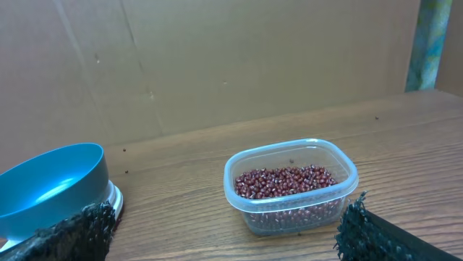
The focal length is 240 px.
How far past the fingertips, in the pointing direction, is the bowl at pixel (56, 182) (mm)? Answer: 252 mm
The bowl at pixel (56, 182) left of the gripper? Answer: Yes
